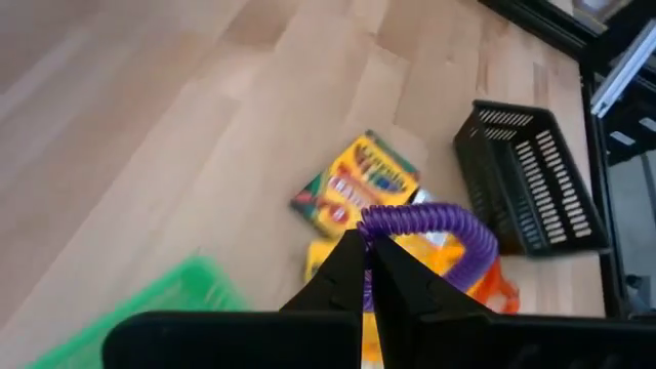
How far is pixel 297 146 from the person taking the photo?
0.318m

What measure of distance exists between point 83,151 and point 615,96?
0.665 meters

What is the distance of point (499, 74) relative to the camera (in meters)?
0.496

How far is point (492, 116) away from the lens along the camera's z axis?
1.219 ft

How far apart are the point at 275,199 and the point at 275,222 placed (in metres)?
0.021

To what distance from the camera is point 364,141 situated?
0.331m

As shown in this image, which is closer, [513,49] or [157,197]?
[157,197]

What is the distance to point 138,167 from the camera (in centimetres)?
25.9

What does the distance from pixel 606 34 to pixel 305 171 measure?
561 millimetres

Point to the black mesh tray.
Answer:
[532, 176]

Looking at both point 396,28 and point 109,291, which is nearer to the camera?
point 109,291

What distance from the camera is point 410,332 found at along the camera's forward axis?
0.062 metres

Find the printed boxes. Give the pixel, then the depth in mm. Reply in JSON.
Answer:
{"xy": [357, 188], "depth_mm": 304}

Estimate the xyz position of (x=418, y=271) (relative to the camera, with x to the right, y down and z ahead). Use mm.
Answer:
(20, 19, 77)

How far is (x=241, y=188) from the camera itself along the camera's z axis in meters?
0.281

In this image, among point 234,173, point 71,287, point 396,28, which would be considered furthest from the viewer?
point 396,28

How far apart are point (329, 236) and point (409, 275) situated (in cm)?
20.9

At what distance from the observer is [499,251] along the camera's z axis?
1.073 feet

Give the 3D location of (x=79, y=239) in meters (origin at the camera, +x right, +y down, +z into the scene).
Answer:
(-0.174, 0.035, 0.227)
